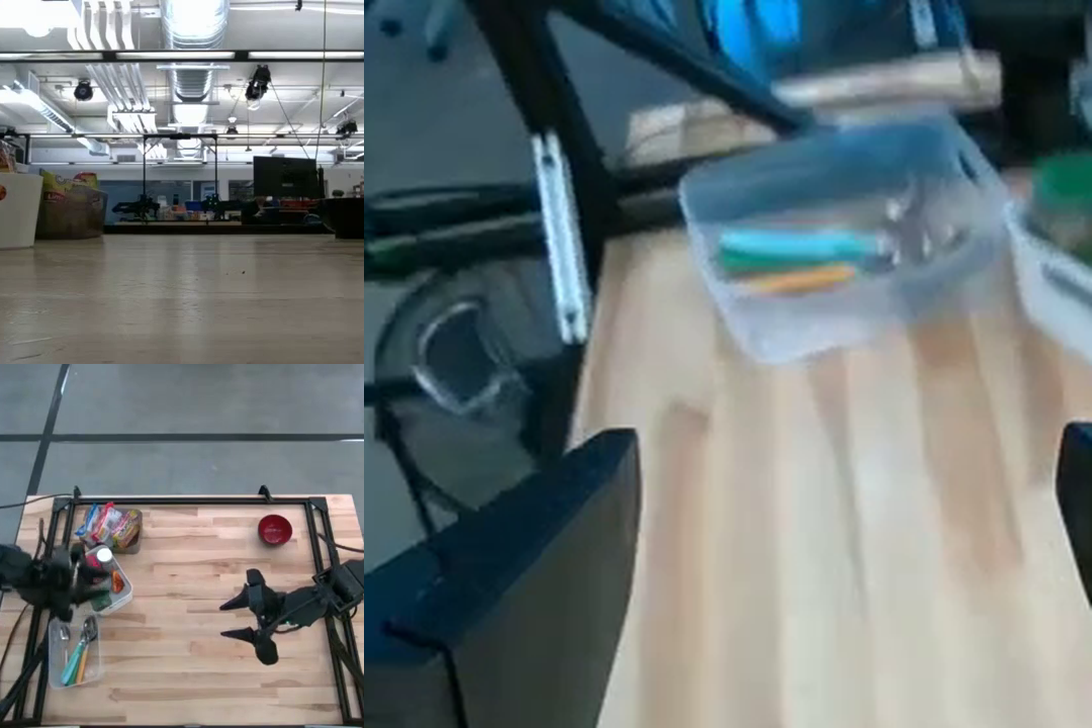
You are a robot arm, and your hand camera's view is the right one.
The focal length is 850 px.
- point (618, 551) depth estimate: 10 cm
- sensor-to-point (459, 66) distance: 290 cm
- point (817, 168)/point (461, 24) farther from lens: Point (461, 24)
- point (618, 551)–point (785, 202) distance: 59 cm
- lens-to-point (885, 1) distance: 243 cm
